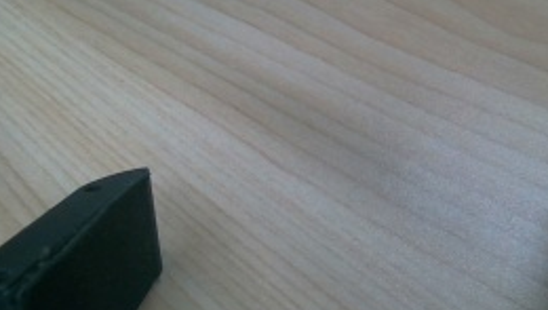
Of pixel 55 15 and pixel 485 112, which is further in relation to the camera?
pixel 55 15

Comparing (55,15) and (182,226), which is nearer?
(182,226)

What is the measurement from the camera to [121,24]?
132 millimetres

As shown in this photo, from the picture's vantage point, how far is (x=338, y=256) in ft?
0.316

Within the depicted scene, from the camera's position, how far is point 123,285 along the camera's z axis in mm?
74

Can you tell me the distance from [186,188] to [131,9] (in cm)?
5.9

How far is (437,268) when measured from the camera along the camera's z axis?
92mm

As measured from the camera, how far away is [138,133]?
0.115m

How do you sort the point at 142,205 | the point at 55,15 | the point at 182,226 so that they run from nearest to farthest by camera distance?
the point at 142,205, the point at 182,226, the point at 55,15

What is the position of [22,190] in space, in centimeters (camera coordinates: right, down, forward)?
(-5.6, 0.8, 11.2)

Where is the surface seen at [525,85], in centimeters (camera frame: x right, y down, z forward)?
(6.4, -1.8, 10.9)

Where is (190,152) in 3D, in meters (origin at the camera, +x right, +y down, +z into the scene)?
(-0.019, -0.001, 0.111)

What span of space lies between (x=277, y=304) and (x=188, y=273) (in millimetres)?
20

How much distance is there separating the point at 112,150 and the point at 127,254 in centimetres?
4.5

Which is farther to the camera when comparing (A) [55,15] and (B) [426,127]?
(A) [55,15]

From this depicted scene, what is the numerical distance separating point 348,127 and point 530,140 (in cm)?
4.3

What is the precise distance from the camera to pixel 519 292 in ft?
0.289

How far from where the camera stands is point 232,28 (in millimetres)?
127

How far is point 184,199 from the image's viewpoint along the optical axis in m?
0.106

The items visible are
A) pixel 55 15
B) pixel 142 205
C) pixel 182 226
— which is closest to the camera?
pixel 142 205

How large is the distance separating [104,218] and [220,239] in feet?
0.115

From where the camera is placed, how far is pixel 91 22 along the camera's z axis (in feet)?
0.439

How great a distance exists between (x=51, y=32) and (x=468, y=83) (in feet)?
0.371
